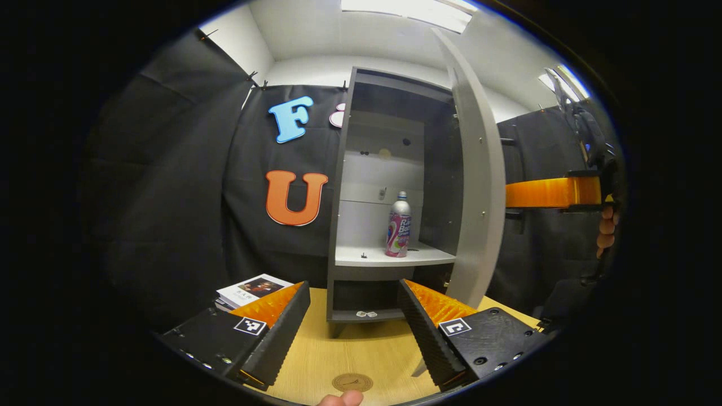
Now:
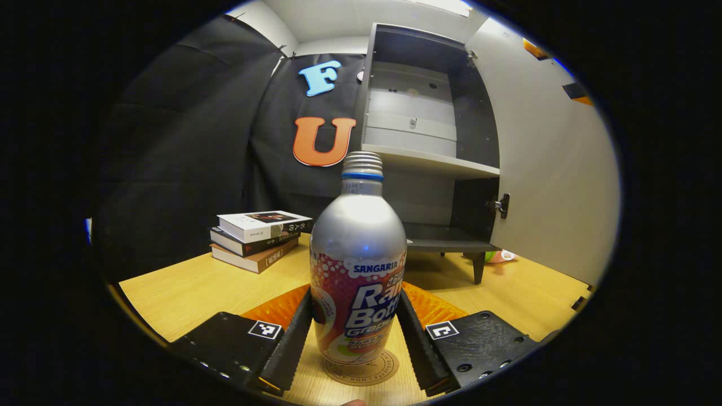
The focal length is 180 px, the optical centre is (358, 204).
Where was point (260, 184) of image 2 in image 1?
[238, 240]
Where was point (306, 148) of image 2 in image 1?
[278, 206]
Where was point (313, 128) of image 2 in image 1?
[284, 184]
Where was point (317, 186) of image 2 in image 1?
[293, 244]
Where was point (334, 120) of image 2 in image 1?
[305, 176]
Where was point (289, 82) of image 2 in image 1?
[259, 123]
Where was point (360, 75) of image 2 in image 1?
[332, 118]
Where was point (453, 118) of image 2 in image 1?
[422, 182]
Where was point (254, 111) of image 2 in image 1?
[225, 161]
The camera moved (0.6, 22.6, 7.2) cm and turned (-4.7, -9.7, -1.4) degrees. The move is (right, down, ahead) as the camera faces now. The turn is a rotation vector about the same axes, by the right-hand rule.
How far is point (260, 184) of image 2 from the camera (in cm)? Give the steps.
Match in image 1: (238, 240)
Lens distortion: too large to triangulate
Depth ~ 76.0 cm
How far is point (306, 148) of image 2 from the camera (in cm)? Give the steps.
Match in image 1: (278, 206)
Lens distortion: too large to triangulate
Depth ~ 75.4 cm
